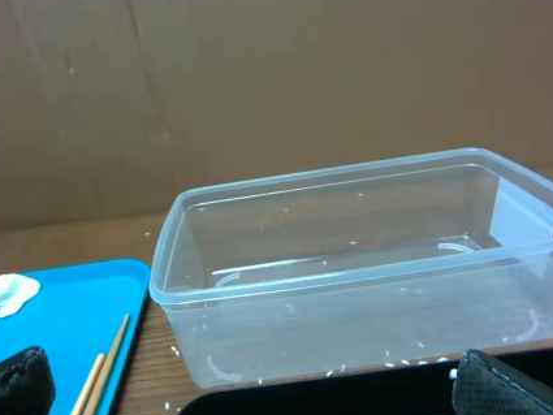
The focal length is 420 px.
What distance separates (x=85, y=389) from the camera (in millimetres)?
320

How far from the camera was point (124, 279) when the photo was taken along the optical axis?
473 mm

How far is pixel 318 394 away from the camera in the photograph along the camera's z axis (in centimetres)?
26.2

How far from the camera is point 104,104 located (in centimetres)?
57.2

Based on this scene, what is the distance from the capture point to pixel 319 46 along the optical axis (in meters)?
0.545

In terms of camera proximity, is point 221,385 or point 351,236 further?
point 351,236

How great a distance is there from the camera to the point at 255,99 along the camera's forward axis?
22.58 inches

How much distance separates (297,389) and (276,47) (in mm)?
426

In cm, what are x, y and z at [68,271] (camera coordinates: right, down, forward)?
(-24.7, 7.5, 48.3)

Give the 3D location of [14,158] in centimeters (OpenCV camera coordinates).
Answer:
(-39.0, -7.4, 60.6)

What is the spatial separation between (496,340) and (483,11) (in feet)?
1.338

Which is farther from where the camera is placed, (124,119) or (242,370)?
(124,119)

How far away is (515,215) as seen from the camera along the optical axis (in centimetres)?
38.3

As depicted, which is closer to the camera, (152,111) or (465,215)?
(465,215)

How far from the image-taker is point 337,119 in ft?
1.929

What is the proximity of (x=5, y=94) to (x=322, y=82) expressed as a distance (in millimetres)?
434

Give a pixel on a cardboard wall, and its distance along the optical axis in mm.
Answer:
[228,90], 567 mm

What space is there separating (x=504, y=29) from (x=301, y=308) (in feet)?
1.536
